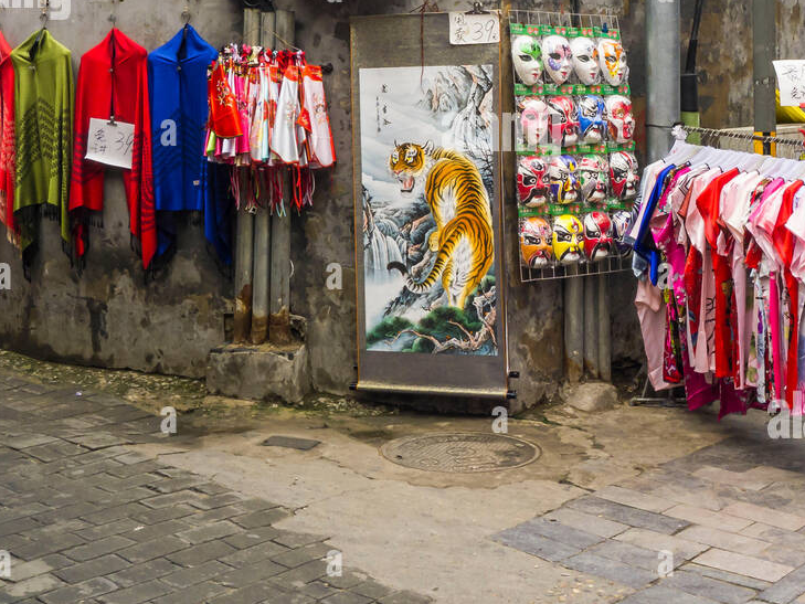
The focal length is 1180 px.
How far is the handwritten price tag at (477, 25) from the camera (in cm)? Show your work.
Endpoints: (449, 28), (500, 27)
True size: about 30.5 cm
Size in pixels = sqrt((500 - 449)^2 + (28 - 27)^2) = 51 px
Distance from the camera = focal length * true size / size in pixels = 1180 * 30.5 / 51 = 705.7 cm
